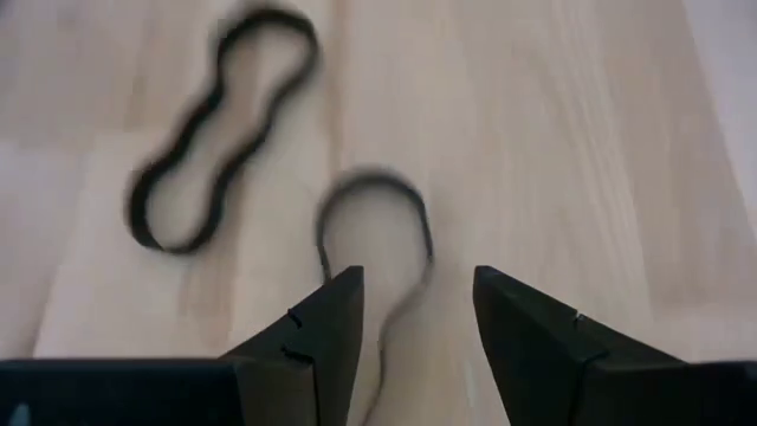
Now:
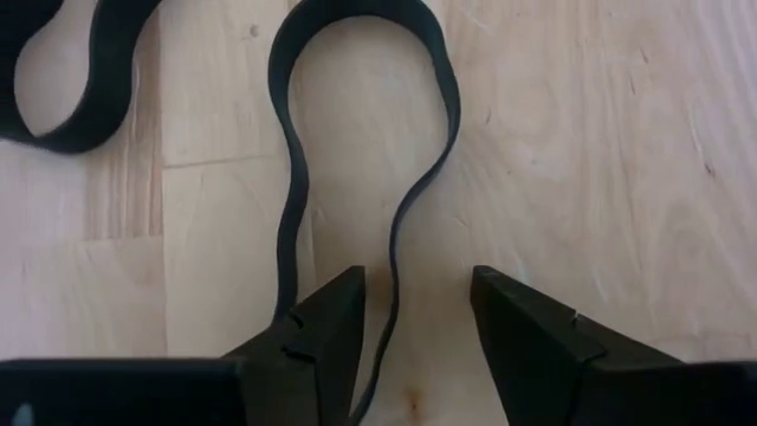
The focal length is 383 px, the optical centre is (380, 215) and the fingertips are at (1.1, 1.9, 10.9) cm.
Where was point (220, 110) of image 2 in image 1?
[279, 240]
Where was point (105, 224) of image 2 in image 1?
[193, 304]
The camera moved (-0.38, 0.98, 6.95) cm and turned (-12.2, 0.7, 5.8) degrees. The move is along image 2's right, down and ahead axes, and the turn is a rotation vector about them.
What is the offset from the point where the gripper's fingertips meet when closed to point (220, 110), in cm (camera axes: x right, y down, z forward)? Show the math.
Match in image 1: (279, 240)
Lens distortion: small
Without the rotation = (279, 240) rotated by (12.2, -0.7, -5.8) degrees = (272, 169)
Parallax in y = 169 - 110 = 59 px
Pixels from centre = 169 - 215 = -46 px
Depth = (focal length · move down - pixels from centre · move ahead) / parallax = (383 · 0.98 - (-46) · 6.95) / 59 = (375.34 - (-319.7)) / 59 = 695.04 / 59 = 11.8 cm
Right of the camera = (x - centre x) · depth / focal length = (220 - 380) · 11.8 / 383 = -4.9 cm
Down from the camera = (y - centre y) · depth / focal length = (110 - 215) · 11.8 / 383 = -3.2 cm
Offset = (right, down, depth) - fingertips = (-4.9, -3.2, 11.8) - (1.1, 1.9, 10.9) = (-6.0, -5.1, 0.9) cm
Between the fingers? no
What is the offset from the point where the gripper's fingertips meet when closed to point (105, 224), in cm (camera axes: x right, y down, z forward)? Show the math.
Match in image 1: (193, 304)
Lens distortion: small
Without the rotation = (193, 304) rotated by (12.2, -0.7, -5.8) degrees = (199, 239)
Parallax in x = 199 - 105 = 94 px
Pixels from centre = 199 - 380 = -181 px
Depth = (focal length · move right - pixels from centre · move ahead) / parallax = (383 · (-0.38) - (-181) · 6.95) / 94 = (-145.54 - (-1257.95)) / 94 = 1112.41 / 94 = 11.8 cm
Right of the camera = (x - centre x) · depth / focal length = (105 - 380) · 11.8 / 383 = -8.5 cm
Down from the camera = (y - centre y) · depth / focal length = (224 - 215) · 11.8 / 383 = 0.3 cm
Offset = (right, down, depth) - fingertips = (-8.5, 0.3, 11.8) - (1.1, 1.9, 10.9) = (-9.6, -1.6, 0.9) cm
Between the fingers? no
